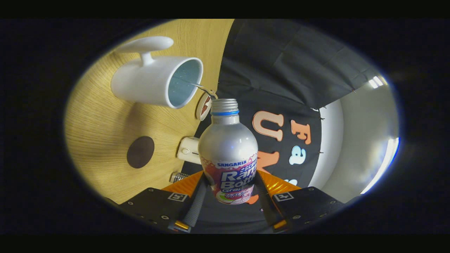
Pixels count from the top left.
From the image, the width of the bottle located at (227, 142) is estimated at 0.06 metres.
